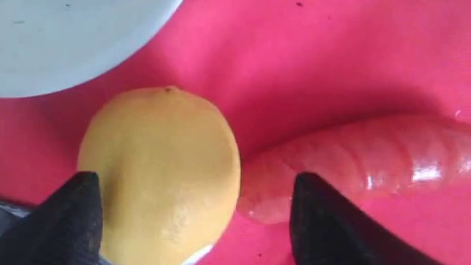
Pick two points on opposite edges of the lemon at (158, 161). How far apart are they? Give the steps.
True size ~ 5.7 cm
Edges: (139, 89), (186, 262)
Apparent size = sqrt((186 - 139)**2 + (262 - 89)**2) = 179 px
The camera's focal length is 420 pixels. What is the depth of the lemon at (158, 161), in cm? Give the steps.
Distance from the camera = focal length * true size / apparent size = 420 * 5.7 / 179 = 13.4 cm
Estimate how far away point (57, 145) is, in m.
0.182
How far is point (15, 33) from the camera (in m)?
0.163
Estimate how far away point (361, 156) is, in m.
0.148
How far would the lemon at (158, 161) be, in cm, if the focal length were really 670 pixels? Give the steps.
Distance from the camera = focal length * true size / apparent size = 670 * 5.7 / 179 = 21.3 cm
